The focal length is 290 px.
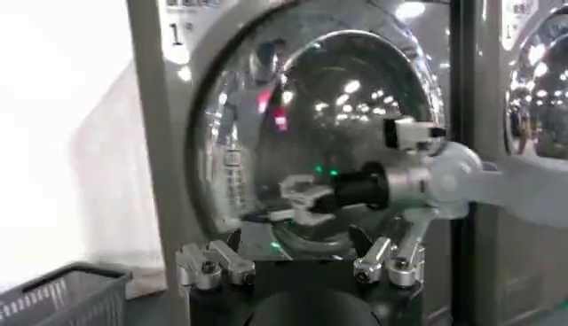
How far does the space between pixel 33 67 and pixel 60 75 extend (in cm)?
7.5

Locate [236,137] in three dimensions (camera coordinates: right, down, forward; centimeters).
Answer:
(-7.9, -4.8, 48.2)

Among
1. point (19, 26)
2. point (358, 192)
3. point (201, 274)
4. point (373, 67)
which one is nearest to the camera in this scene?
point (201, 274)

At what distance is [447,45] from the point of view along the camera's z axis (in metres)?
0.676

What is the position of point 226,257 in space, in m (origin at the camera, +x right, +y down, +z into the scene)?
(-0.031, 0.048, 0.154)

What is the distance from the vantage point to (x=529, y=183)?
0.371 meters

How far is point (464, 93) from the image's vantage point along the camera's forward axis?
734 millimetres

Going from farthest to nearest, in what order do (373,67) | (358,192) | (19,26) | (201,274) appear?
(19,26) → (373,67) → (358,192) → (201,274)

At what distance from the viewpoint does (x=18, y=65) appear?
0.971m

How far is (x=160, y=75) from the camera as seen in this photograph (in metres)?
0.449

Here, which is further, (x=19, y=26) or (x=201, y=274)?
(x=19, y=26)

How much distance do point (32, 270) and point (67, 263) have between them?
0.098 metres

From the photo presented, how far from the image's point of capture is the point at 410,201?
396 mm

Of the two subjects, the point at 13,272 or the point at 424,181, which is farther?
the point at 13,272

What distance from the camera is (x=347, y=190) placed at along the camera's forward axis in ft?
1.253

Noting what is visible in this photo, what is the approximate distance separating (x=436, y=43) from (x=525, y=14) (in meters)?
0.284

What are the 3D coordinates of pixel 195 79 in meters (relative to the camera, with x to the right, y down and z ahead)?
(-0.141, -0.139, 0.462)

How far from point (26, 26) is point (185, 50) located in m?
0.919

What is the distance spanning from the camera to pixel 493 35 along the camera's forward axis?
0.711 m

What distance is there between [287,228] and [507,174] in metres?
0.368

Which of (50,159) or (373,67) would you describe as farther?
(50,159)

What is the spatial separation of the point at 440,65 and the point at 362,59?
232 millimetres

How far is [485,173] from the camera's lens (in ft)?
1.297
